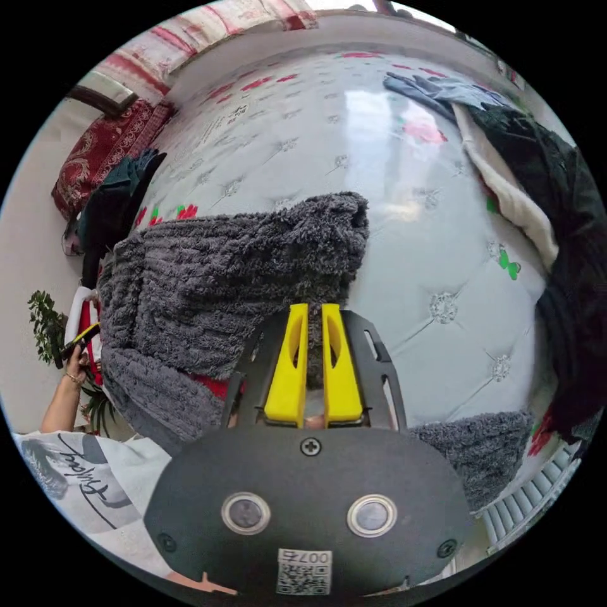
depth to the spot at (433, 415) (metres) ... 0.152
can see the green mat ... No
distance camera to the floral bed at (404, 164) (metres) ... 0.182
